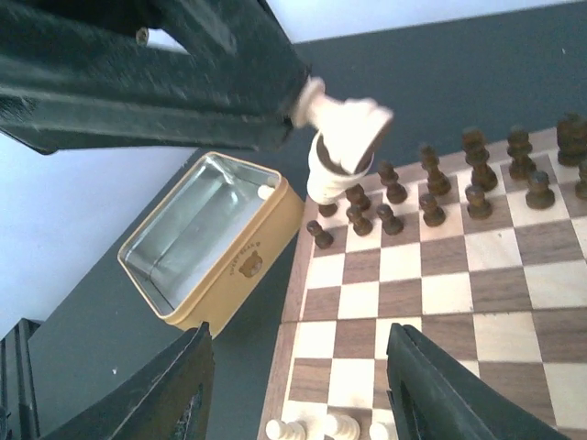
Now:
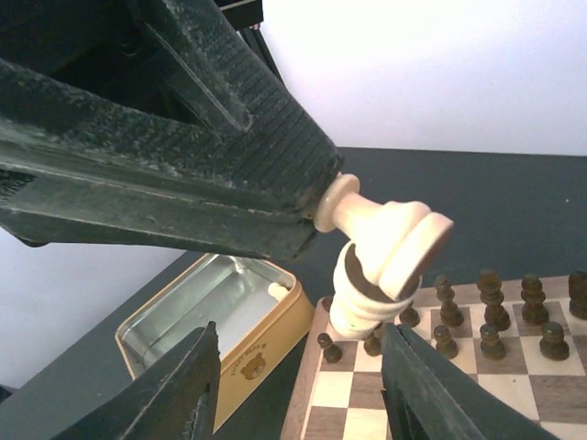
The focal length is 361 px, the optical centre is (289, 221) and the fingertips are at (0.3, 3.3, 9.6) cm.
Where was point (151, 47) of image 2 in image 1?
out of view
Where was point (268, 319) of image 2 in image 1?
[257, 217]
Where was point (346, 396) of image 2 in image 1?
[339, 275]
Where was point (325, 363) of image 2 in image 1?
[317, 249]
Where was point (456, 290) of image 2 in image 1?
[442, 158]
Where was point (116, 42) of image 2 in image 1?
out of view
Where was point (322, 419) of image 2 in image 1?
[318, 299]
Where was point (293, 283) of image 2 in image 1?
[279, 180]
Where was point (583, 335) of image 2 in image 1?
[569, 182]
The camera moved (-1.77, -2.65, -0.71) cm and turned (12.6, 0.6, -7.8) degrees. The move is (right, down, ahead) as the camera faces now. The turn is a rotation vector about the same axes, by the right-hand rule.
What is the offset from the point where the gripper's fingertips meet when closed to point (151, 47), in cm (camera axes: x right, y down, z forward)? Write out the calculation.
In image 1: out of view, so can't triangulate
Depth: about 9.3 cm
Right of the camera = (x - centre x) * depth / focal length = (151 - 289) * 9.3 / 361 = -3.6 cm
Down from the camera = (y - centre y) * depth / focal length = (47 - 221) * 9.3 / 361 = -4.5 cm
Offset = (right, down, depth) - fingertips = (-3.6, -4.5, 9.3) - (0.3, 3.3, 9.6) = (-3.9, -7.8, -0.3) cm
Would closing now pinch that exact spot? no
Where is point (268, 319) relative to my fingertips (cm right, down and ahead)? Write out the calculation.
In image 1: (257, 217)
Lens distortion: small
Corrected for the turn = (257, 217) rotated by (-12.6, -0.6, 7.8) degrees = (248, 293)
Shift in y = 293 - 319 = -26 px
Pixels from centre = 293 - 221 = 72 px
Depth = (focal length * move down - pixels from centre * move ahead) / shift = (361 * (-2.65) - 72 * (-0.71)) / (-26) = (-956.65 - (-51.12)) / (-26) = -905.53 / (-26) = 34.8 cm
Right of the camera = (x - centre x) * depth / focal length = (268 - 289) * 34.8 / 361 = -2.0 cm
Down from the camera = (y - centre y) * depth / focal length = (319 - 221) * 34.8 / 361 = 9.4 cm
Offset = (right, down, depth) - fingertips = (-2.0, 9.4, 34.8) - (0.3, 3.3, 9.6) = (-2.3, 6.1, 25.2) cm
Would closing now pinch that exact spot? no
